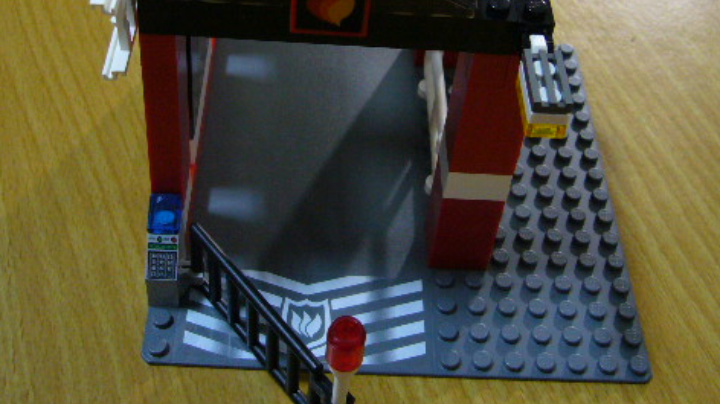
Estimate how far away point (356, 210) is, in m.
0.290
